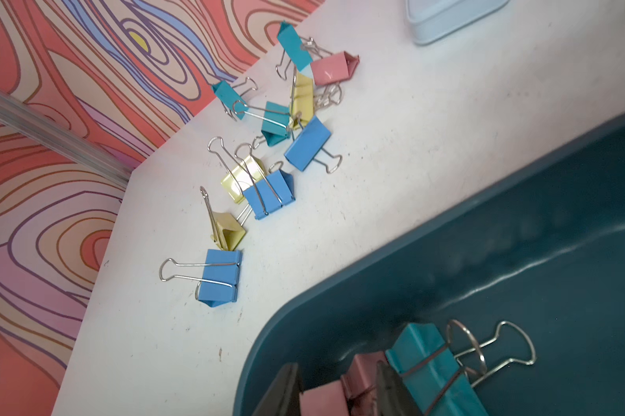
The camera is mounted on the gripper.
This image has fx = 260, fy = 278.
Prompt: To bring the teal clip at (438, 384) into the middle of the view after focusing on the blue clip at (219, 275), should I tell the operator to pan left or right?
Response: Right

Prompt: Drawing a vertical divider line midway between the teal clip at (438, 384) and the blue clip at (219, 275), which side of it is the teal clip at (438, 384) on, left or right?
Response: Right

Prompt: In a nearest-first ordering of the blue clip at (219, 275) and the teal clip at (438, 384) by distance from the camera, would placing the teal clip at (438, 384) first be wrong or correct?
Response: Correct

